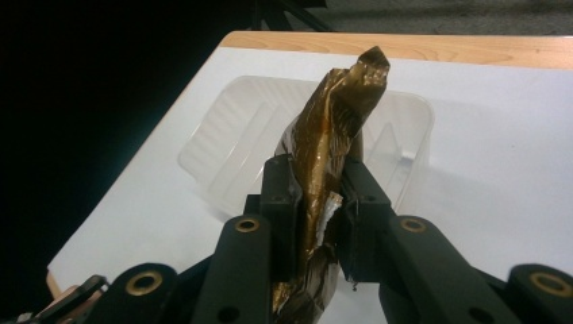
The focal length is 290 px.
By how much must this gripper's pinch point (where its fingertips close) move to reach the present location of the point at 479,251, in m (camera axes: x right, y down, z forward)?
(0.146, 0.066, 0.122)

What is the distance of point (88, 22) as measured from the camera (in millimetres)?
519

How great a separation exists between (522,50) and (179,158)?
1.303 ft

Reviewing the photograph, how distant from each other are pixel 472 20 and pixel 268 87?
1.190 m

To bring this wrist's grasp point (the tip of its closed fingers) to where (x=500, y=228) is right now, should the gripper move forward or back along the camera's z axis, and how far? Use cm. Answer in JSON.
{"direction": "forward", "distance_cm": 12.3}

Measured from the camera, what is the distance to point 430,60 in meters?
0.369

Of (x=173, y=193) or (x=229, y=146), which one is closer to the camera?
(x=229, y=146)

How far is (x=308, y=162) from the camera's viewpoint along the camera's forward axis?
0.086 m

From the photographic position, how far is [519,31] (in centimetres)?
102.6

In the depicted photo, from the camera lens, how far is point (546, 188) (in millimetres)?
235

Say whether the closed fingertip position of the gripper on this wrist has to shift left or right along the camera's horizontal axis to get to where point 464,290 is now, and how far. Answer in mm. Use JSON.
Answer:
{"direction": "right", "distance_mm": 23}

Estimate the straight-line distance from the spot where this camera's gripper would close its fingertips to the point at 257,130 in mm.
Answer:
242

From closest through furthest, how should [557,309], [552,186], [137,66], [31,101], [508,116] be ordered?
[557,309] → [552,186] → [508,116] → [31,101] → [137,66]

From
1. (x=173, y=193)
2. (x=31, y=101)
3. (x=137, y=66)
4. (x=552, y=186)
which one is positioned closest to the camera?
(x=552, y=186)

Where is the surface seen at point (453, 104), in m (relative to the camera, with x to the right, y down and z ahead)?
(0.175, -0.060, 0.305)

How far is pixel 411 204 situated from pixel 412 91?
0.454 feet

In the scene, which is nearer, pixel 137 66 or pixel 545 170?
pixel 545 170

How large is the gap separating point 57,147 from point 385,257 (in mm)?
626

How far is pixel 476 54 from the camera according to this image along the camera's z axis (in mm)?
345

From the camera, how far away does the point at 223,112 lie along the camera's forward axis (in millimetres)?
354

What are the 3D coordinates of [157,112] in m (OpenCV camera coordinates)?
(-0.280, -0.107, 0.639)

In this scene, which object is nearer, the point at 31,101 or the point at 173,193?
the point at 173,193

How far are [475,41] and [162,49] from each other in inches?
22.43

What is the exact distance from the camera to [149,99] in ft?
2.041

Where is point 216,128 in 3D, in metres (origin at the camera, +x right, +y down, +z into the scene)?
(-0.082, -0.039, 0.350)

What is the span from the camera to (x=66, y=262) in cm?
46.8

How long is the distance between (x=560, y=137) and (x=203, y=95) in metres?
0.487
